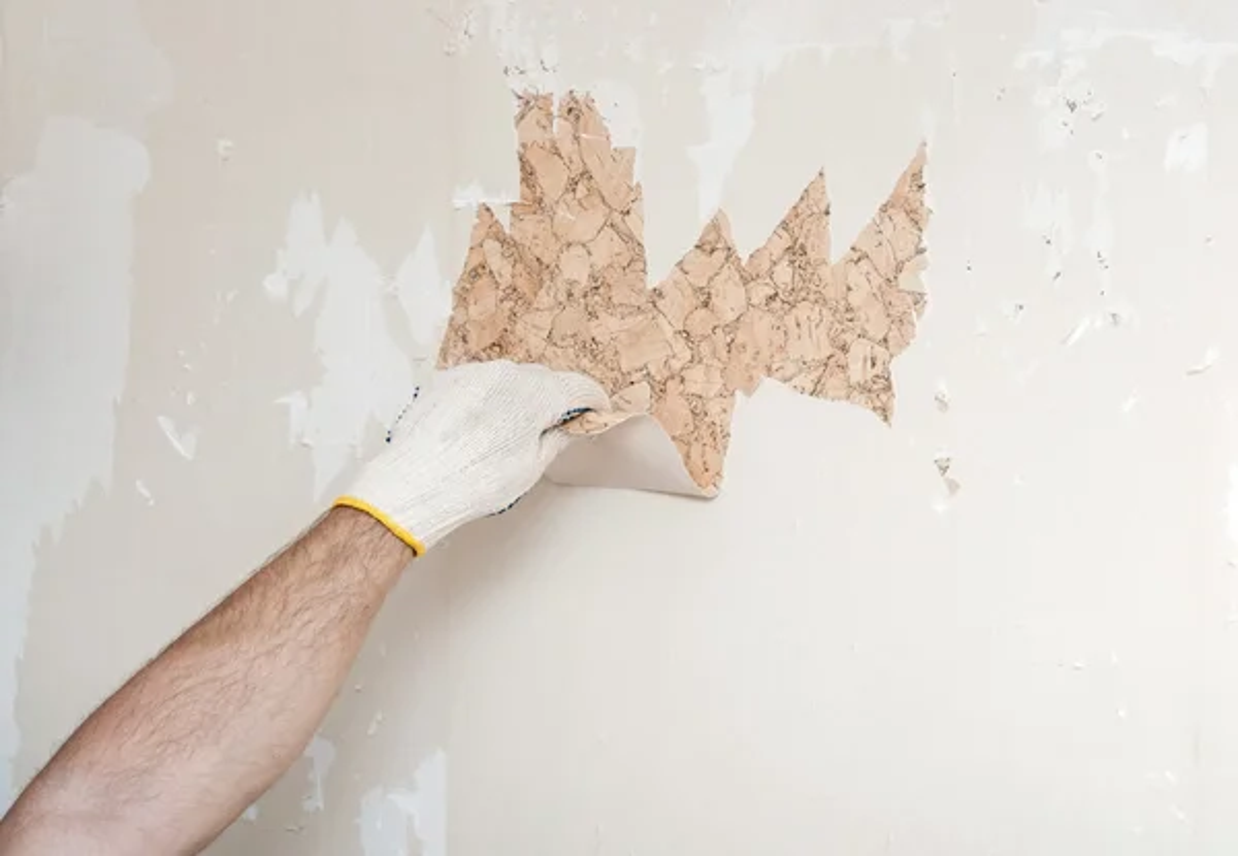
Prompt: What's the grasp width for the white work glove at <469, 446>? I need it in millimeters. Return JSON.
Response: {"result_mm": 95}

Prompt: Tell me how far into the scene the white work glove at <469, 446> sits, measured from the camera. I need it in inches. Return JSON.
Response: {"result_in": 44}

